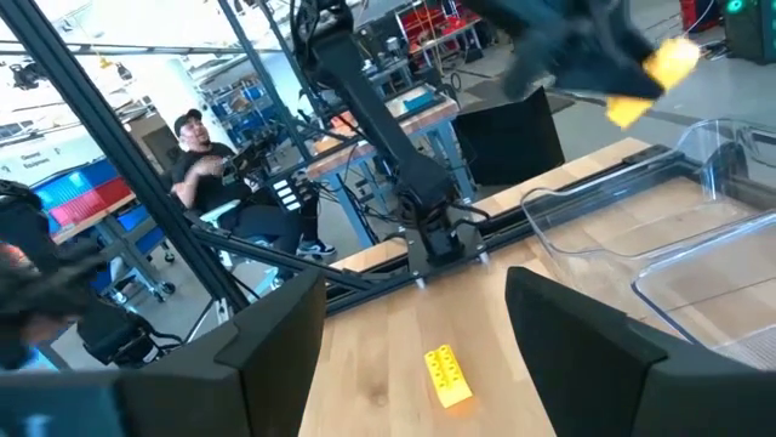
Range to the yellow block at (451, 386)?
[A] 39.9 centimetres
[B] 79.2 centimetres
A

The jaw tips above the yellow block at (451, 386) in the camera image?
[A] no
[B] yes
B

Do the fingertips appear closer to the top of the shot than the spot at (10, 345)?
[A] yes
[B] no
A

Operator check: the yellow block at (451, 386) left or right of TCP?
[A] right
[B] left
A

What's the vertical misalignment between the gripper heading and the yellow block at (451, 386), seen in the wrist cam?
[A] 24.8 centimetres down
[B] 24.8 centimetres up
A

